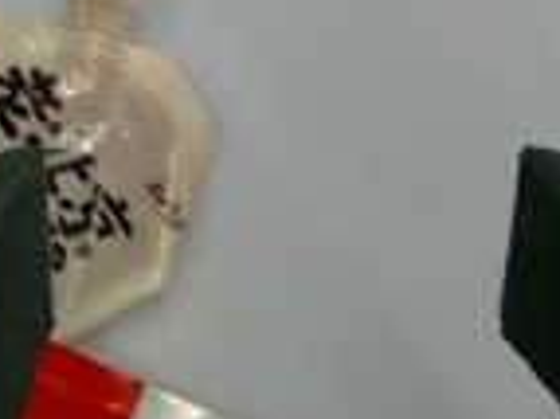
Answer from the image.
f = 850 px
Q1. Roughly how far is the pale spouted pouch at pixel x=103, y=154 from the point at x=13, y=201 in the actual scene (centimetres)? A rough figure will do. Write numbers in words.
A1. fourteen centimetres

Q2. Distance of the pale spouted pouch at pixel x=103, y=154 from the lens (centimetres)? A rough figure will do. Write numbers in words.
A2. twenty-two centimetres

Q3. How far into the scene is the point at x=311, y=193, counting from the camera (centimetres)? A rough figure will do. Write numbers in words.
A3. twenty-four centimetres

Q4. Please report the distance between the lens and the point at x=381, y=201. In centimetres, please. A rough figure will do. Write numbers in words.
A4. twenty-four centimetres

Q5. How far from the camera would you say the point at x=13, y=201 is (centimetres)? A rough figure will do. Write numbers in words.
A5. nine centimetres

